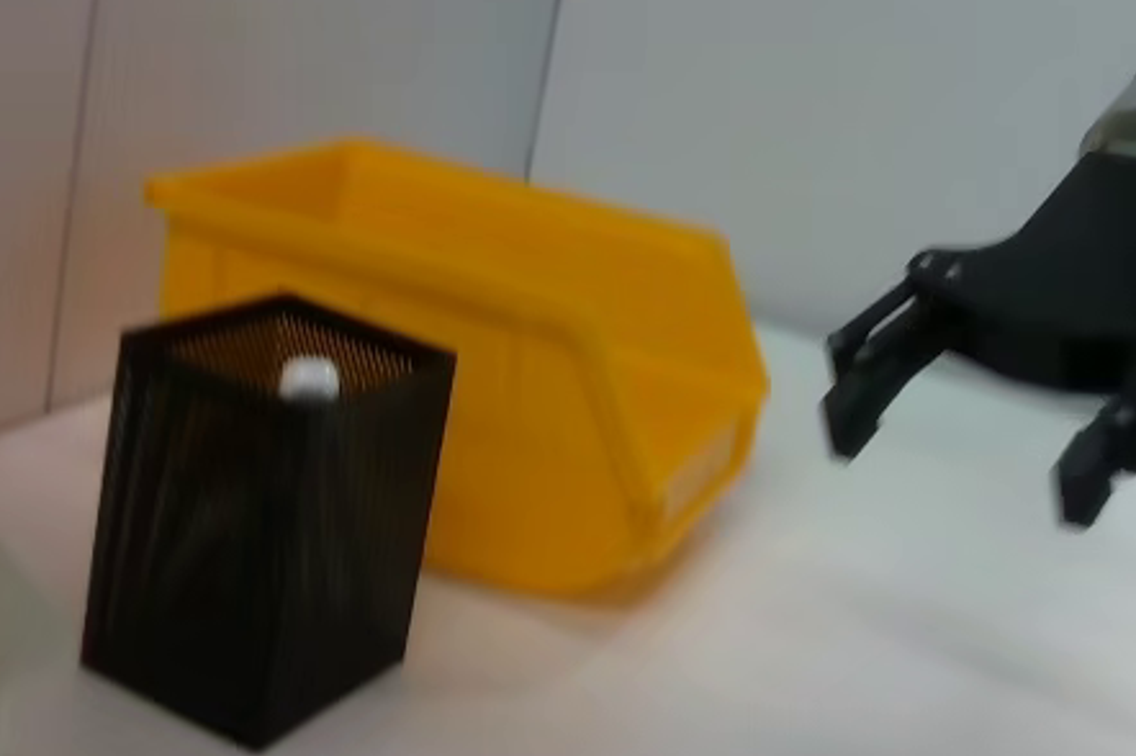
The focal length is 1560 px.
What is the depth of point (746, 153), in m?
0.982
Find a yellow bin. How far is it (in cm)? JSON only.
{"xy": [594, 322], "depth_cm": 53.6}
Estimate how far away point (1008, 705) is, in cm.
56.4
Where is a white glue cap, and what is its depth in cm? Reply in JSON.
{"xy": [309, 379], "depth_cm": 44.0}
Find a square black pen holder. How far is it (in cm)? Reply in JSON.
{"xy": [263, 513], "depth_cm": 44.1}
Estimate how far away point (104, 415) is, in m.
0.664
